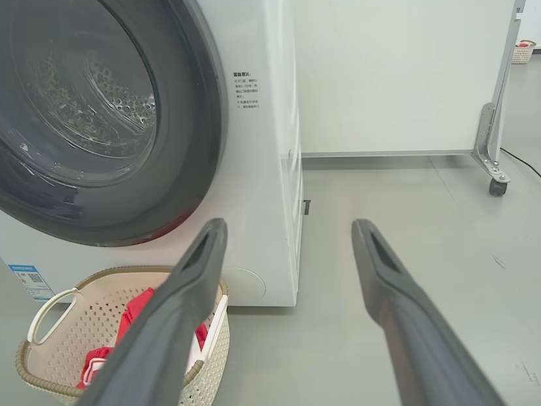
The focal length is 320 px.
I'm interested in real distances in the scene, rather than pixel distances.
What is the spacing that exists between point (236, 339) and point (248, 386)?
8.8cm

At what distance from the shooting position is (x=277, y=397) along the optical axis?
0.491 meters

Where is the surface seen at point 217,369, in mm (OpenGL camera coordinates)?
(-79, -243, -472)

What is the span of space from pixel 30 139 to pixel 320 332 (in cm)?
57.6

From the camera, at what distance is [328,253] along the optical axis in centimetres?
75.4

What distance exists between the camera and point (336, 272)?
2.311 ft

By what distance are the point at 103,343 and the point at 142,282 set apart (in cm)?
13.4

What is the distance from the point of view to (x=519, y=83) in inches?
69.81

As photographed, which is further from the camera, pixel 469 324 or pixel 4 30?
pixel 469 324

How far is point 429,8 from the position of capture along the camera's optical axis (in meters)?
0.784

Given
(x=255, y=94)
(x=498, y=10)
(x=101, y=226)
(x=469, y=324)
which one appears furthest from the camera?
(x=498, y=10)

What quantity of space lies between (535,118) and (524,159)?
0.458 metres

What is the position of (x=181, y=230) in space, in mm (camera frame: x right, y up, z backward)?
(-143, -44, -514)

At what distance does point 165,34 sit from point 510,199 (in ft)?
3.158

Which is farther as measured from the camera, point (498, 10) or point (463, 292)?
point (498, 10)

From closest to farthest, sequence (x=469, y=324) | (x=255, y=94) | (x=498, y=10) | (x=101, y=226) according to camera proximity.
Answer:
(x=255, y=94) < (x=101, y=226) < (x=469, y=324) < (x=498, y=10)

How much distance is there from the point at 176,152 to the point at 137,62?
0.127 m

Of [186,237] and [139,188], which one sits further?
[186,237]

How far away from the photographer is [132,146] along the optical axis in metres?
0.470

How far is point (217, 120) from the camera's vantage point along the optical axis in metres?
0.368

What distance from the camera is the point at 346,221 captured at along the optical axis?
2.797 ft

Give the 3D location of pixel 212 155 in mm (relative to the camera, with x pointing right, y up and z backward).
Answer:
(-72, 58, -390)

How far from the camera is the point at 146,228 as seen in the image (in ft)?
1.515
